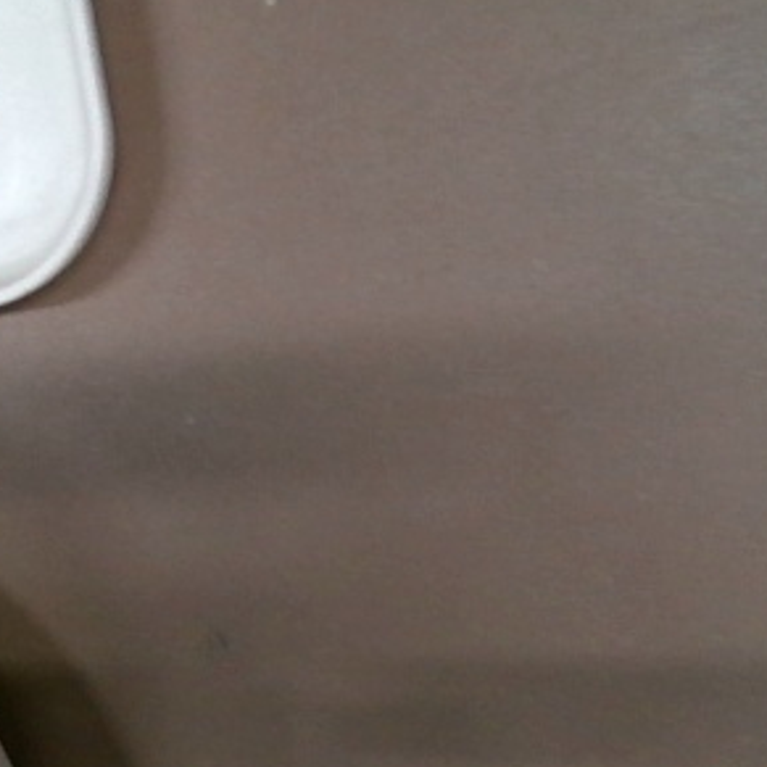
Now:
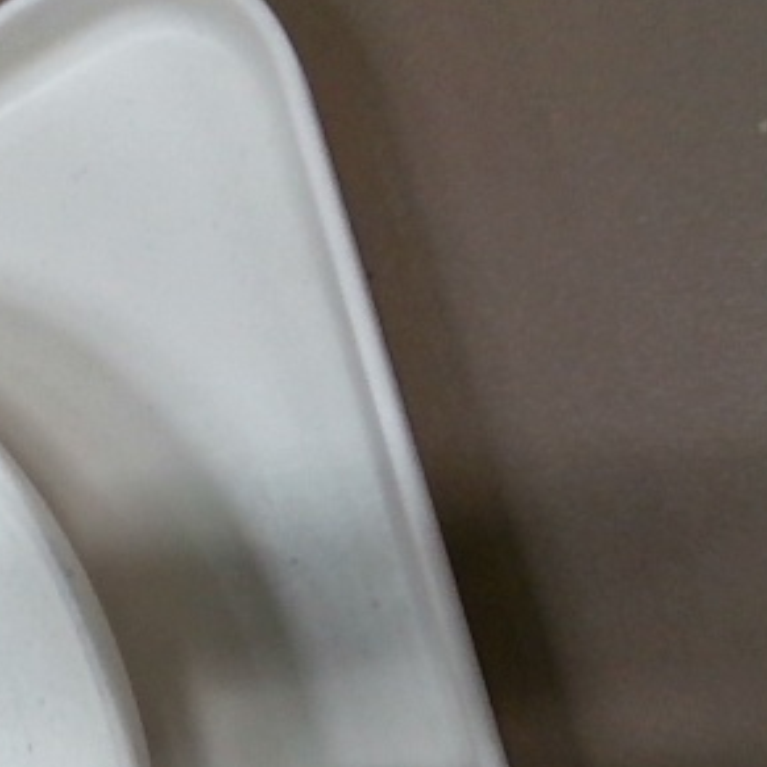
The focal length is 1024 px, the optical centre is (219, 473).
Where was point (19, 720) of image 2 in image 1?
out of view
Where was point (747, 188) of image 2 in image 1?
out of view
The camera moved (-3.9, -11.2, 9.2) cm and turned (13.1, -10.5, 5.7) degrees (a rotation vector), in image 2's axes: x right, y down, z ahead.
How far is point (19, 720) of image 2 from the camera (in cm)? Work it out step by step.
Same point in image 1: out of view, so can't triangulate
Estimated depth ≈ 18.6 cm
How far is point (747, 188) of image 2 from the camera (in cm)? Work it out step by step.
Same point in image 1: out of view, so can't triangulate
Estimated depth ≈ 13.1 cm
